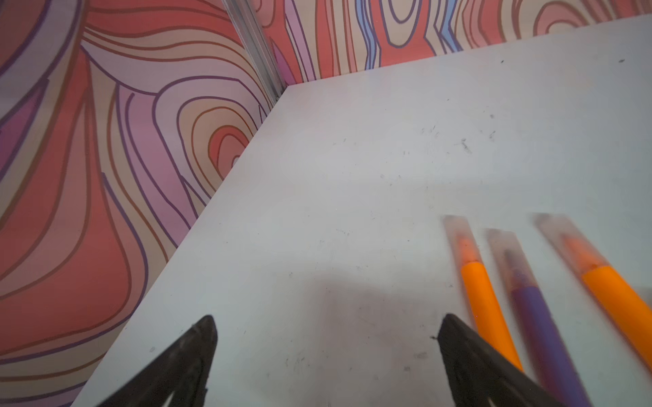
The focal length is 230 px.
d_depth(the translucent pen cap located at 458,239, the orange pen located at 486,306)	37 mm
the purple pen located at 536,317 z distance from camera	127 mm
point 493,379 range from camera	66 mm
